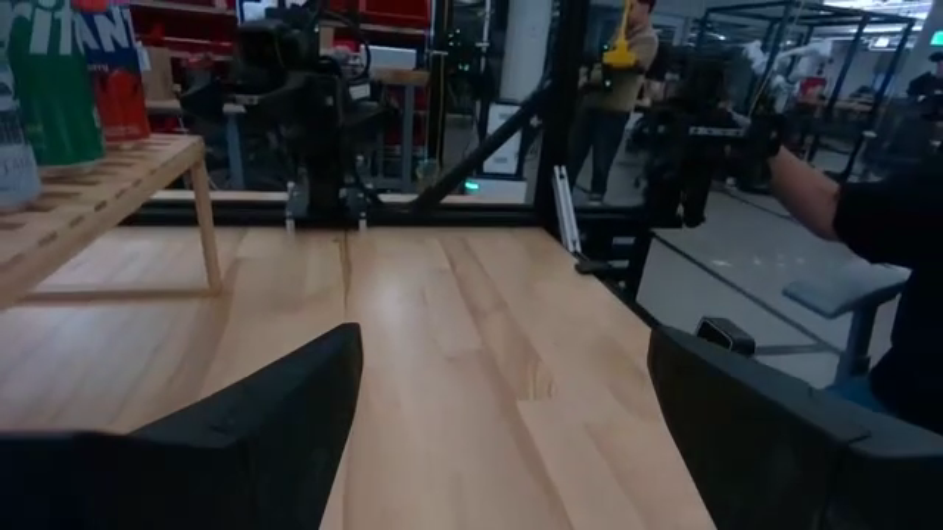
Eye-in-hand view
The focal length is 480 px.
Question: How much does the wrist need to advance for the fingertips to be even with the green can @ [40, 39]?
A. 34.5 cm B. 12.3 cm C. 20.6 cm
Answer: C.

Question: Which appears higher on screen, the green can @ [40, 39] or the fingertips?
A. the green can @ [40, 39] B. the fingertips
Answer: A.

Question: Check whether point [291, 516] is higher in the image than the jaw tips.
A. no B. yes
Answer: A.

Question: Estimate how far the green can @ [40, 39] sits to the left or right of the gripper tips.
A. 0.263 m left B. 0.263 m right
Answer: A.

